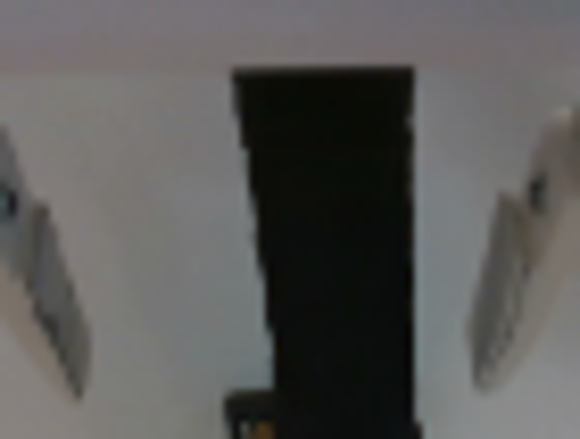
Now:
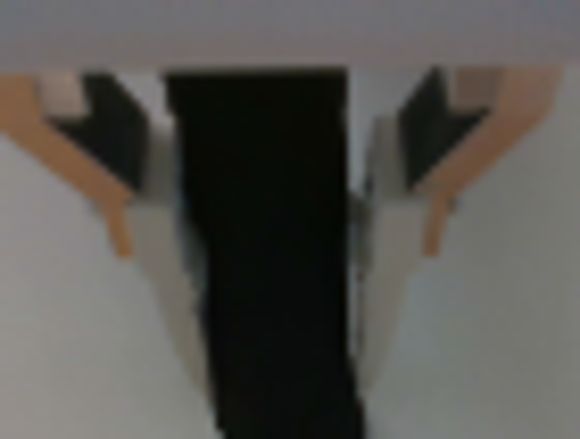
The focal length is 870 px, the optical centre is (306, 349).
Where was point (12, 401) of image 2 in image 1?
out of view
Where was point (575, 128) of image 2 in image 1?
out of view
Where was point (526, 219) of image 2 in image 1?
out of view
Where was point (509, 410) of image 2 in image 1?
out of view
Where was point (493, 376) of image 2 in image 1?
out of view
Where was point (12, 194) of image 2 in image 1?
out of view
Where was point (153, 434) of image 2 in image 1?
out of view
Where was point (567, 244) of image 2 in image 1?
out of view
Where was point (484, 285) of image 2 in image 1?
out of view
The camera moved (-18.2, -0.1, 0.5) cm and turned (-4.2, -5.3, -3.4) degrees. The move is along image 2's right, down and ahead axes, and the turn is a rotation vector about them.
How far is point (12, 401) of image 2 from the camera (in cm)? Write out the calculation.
In image 1: out of view, so can't triangulate
Depth by eye: about 28.1 cm
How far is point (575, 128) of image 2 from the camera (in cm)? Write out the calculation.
In image 1: out of view, so can't triangulate
Depth by eye: about 23.1 cm
